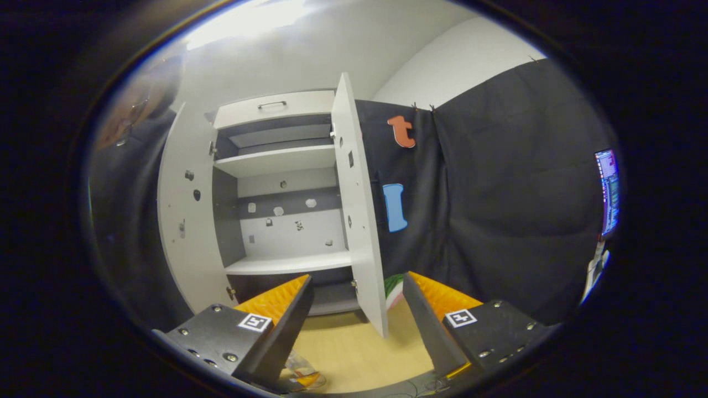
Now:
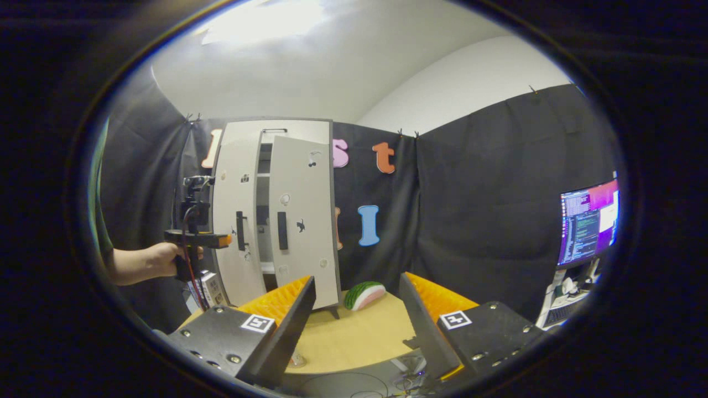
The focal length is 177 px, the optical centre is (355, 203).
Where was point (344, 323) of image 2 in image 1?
[373, 326]
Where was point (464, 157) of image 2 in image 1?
[489, 125]
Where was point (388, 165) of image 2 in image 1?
[407, 139]
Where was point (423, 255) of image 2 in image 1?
[457, 238]
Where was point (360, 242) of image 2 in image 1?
[389, 227]
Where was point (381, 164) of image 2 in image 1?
[400, 138]
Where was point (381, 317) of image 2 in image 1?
hidden
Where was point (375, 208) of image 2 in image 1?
[399, 187]
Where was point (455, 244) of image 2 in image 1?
[492, 223]
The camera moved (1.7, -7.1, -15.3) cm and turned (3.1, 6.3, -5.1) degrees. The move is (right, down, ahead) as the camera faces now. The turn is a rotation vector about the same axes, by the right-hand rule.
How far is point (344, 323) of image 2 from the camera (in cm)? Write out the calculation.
Same point in image 1: (373, 326)
Lens distortion: too large to triangulate
Depth ≈ 69.2 cm
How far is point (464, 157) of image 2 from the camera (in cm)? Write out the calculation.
Same point in image 1: (489, 125)
Lens distortion: too large to triangulate
Depth ≈ 101.4 cm
